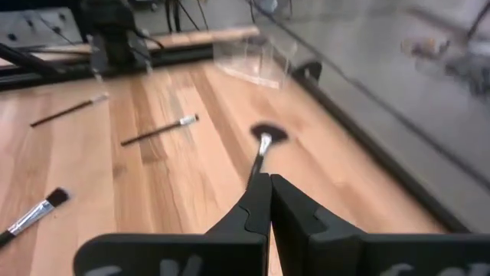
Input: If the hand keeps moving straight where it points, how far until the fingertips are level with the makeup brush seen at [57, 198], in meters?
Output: Around 0.184 m.
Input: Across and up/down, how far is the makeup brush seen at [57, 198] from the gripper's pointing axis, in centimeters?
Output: 26.4 cm to the left, 13.4 cm down.
